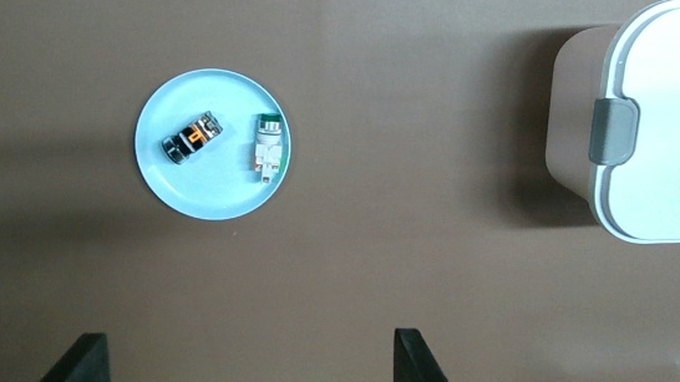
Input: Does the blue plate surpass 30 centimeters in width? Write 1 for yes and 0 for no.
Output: 0
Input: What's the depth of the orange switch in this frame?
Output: 55.9 centimeters
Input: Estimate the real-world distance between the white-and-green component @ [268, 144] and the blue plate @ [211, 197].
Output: 10.7 centimeters
